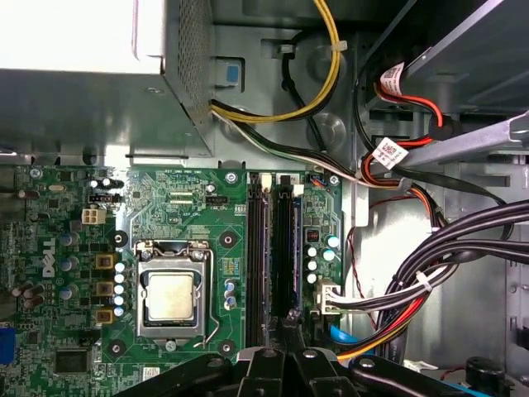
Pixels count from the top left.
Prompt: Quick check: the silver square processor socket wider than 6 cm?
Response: no

